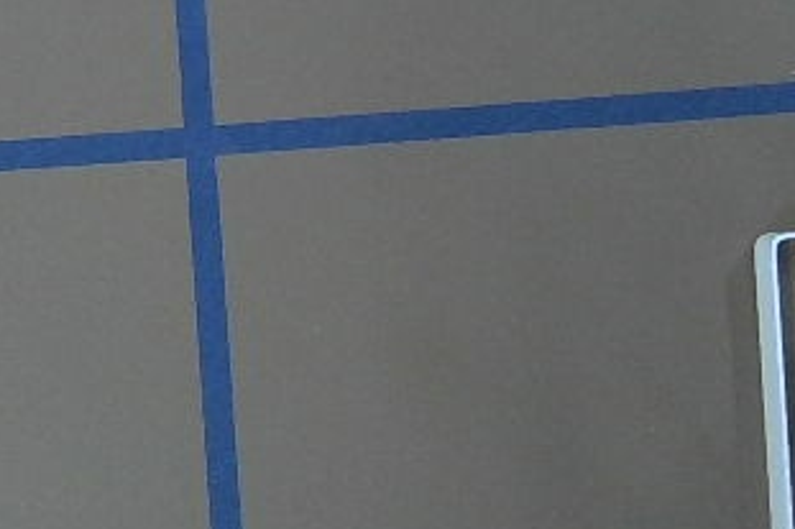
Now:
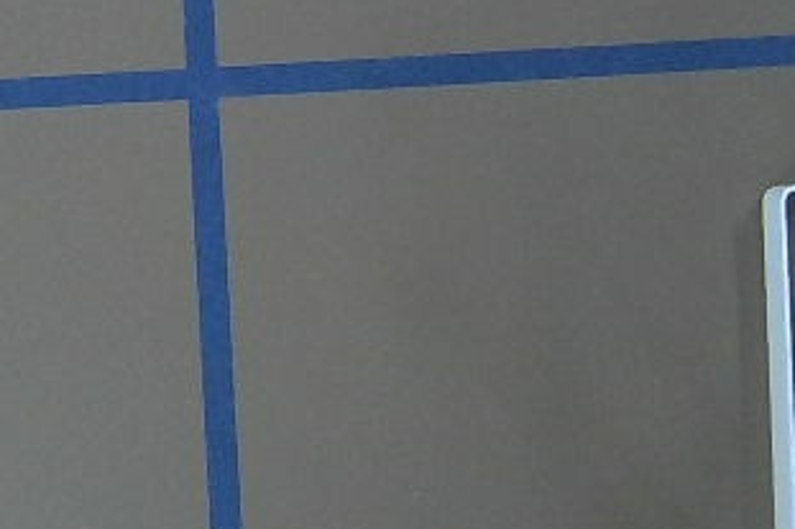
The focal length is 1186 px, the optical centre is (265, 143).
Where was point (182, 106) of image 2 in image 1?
[180, 164]
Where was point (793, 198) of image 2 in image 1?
[784, 245]
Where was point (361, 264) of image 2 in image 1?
[359, 317]
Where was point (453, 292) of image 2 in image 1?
[450, 344]
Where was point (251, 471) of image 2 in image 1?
[254, 524]
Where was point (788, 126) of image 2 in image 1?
[778, 174]
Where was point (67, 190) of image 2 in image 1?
[69, 249]
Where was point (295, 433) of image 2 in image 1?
[296, 485]
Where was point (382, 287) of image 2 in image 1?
[379, 340]
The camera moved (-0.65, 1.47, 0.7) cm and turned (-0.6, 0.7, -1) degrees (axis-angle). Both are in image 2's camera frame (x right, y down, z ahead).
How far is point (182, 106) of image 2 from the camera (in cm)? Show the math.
Match in image 1: (180, 164)
Lens distortion: small
With the camera's turn undone = (180, 164) rotated by (0.6, -0.7, 1) degrees = (165, 150)
Parallax in y = 150 - 106 = 44 px
Pixels from centre = 150 - 143 = 7 px
Depth = (focal length · move down - pixels from centre · move ahead) / parallax = (1186 · 1.47 - 7 · 0.7) / 44 = (1743.42 - 4.9) / 44 = 1738.52 / 44 = 39.5 cm
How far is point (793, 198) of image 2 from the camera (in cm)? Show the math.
Match in image 1: (784, 245)
Lens distortion: small
With the camera's turn undone = (784, 245) rotated by (0.6, -0.7, 1) degrees = (765, 241)
Parallax in y = 241 - 198 = 43 px
Pixels from centre = 241 - 143 = 98 px
Depth = (focal length · move down - pixels from centre · move ahead) / parallax = (1186 · 1.47 - 98 · 0.7) / 43 = (1743.42 - 68.6) / 43 = 1674.82 / 43 = 38.9 cm
